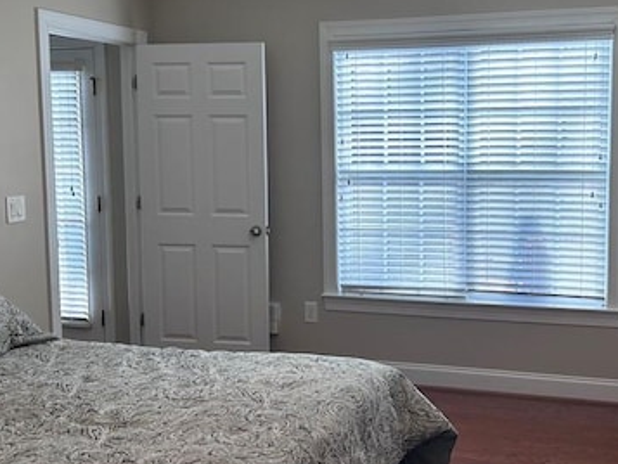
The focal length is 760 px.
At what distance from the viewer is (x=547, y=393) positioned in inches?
167

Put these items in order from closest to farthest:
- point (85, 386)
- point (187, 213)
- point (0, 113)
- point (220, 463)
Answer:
point (220, 463) < point (85, 386) < point (0, 113) < point (187, 213)

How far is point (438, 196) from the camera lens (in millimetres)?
4388

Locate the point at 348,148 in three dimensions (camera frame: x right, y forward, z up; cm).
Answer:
(24, 457, 51)

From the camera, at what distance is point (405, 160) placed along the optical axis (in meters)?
4.44

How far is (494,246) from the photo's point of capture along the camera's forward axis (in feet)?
14.1

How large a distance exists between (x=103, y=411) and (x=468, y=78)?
2.76m

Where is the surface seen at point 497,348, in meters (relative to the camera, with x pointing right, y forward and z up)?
(1.10, 4.33, -0.68)

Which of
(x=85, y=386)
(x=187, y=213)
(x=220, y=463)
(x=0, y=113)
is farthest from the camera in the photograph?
(x=187, y=213)

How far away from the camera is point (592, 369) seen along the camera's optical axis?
414cm

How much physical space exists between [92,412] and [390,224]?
2.48 meters

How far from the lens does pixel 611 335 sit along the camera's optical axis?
4069 mm

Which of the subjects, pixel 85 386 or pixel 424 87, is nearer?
pixel 85 386

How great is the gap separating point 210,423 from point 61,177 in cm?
327

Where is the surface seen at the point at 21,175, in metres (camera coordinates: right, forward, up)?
(-1.43, 3.99, 0.29)

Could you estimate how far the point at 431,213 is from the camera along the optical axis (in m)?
4.42

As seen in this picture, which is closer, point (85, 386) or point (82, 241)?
point (85, 386)

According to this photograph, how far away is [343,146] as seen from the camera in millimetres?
4575

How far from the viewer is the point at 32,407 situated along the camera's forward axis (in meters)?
2.48

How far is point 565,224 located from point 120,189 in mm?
2772

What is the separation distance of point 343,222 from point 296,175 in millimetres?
409

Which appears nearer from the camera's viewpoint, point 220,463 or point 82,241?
point 220,463

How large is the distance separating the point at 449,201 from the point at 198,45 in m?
1.76
